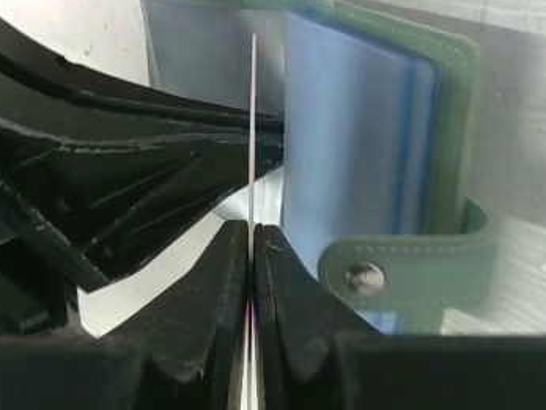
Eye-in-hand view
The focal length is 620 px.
What's the 3D distance the point at 44,263 to the point at 535,255 (centimetres)? 15.1
The point at 378,40 is how far from the camera (centimetres)? 17.4
Report the point-to-point distance between the point at 405,109 and the point at 402,307. Give it in centimetres. 5.7
Tell me if the point at 480,261 is beyond 32 cm from the camera. Return a boolean. false
In the actual world, the point at 480,261 is how far from the point at 93,80 (centimetres)? 12.9
Checking: how far is the point at 93,80 from my camera right now (centimetres)? 19.3
Am I right that the point at 405,109 is closer to the camera than the point at 44,263, or not? Return a boolean. true
